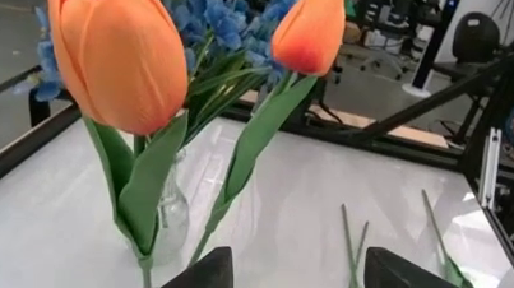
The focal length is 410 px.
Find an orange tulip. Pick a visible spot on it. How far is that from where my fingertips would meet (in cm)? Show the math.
Where the fingertips would meet: at (300, 268), depth ≈ 11.0 cm
Orange tulip: at (114, 33), depth ≈ 9.4 cm
Ahead = object depth − fingertip depth = 9.4 − 11.0 = -1.6 cm
Right of the fingertips ≈ -4.4 cm
Down from the fingertips ≈ -5.6 cm
Total distance = √(ahead² + right² + down²) = √((-1.6)² + (-4.4)² + (-5.6)²) = 7.3 cm
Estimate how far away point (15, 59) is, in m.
2.899
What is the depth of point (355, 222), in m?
0.622
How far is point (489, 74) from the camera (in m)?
0.736
